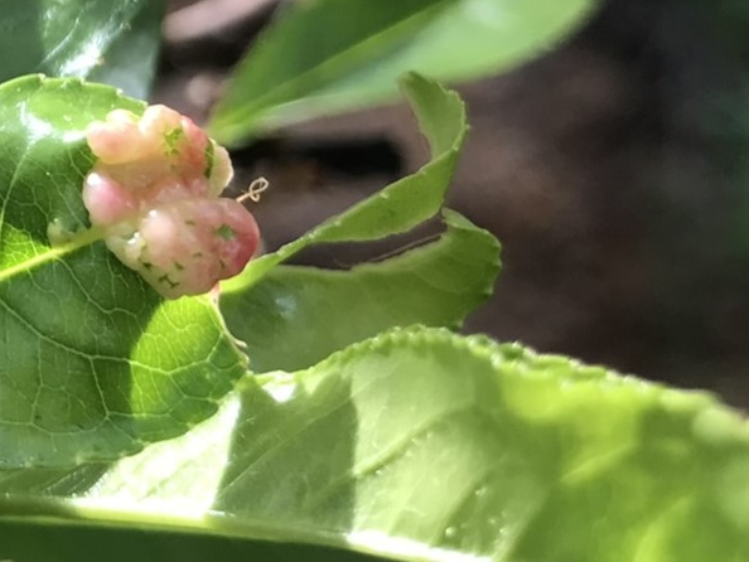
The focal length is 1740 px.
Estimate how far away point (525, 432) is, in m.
0.140
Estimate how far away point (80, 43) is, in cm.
17.6
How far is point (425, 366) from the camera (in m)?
0.146
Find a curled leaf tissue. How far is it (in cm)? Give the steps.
Position in the image: (167, 200)
Edges: (111, 112), (217, 281)
Apparent span = sqrt((217 - 111)**2 + (281 - 112)**2) = 199 px
True span ~ 1.7 cm
Depth = focal length * true span / apparent span = 1740 * 1.7 / 199 = 14.9 cm
